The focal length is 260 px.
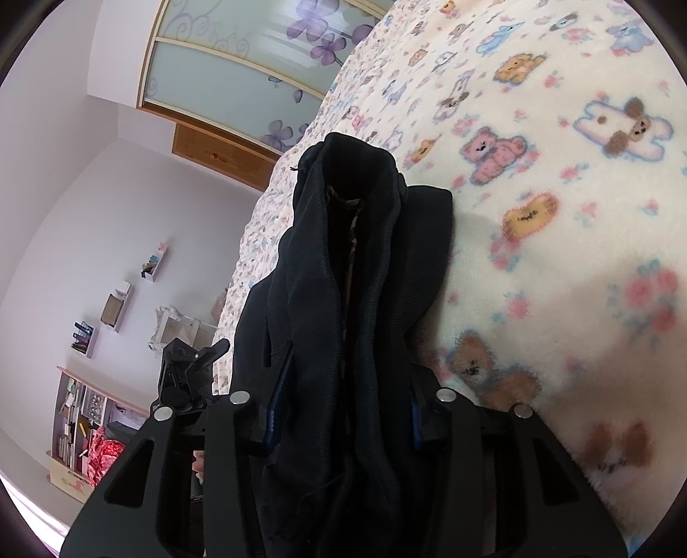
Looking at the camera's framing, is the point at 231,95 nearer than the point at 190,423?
No

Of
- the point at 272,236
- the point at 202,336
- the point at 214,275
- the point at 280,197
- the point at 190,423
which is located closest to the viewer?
the point at 190,423

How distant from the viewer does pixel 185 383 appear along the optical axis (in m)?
0.26

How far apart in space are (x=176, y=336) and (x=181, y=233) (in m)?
1.22

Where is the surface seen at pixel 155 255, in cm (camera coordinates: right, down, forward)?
(-194.7, -24.7, 223.6)

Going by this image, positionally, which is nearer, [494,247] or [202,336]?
[494,247]

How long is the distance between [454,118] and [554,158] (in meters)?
0.08

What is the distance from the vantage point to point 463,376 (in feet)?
0.26

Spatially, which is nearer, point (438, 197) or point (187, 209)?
point (438, 197)

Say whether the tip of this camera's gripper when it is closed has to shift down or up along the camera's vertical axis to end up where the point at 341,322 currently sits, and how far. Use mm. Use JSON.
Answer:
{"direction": "up", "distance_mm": 21}

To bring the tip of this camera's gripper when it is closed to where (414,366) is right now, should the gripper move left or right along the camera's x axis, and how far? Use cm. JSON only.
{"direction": "right", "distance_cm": 2.4}

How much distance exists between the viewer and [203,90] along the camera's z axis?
164.2 centimetres

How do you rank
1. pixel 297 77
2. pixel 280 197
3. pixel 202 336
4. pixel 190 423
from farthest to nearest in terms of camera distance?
pixel 202 336 → pixel 297 77 → pixel 280 197 → pixel 190 423

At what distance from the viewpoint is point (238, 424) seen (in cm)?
6.3

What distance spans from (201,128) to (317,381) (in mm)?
2697

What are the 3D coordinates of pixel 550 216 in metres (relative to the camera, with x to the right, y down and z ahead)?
(0.067, -0.020, 0.065)

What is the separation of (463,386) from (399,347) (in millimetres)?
27

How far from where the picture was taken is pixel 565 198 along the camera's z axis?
0.06m

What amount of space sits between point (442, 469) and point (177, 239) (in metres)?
3.08

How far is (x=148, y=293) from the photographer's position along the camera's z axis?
208.3cm

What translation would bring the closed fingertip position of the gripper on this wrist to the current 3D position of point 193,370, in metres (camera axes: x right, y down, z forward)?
(-0.172, 0.067, 0.125)

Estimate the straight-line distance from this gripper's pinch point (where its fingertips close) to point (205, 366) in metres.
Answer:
0.21

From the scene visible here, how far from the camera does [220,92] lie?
168.7 centimetres

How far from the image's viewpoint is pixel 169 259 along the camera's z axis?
234.0cm

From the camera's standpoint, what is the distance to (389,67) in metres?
0.31

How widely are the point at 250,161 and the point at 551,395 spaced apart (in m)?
3.32

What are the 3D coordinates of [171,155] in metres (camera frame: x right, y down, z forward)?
(-2.349, -1.686, 2.752)
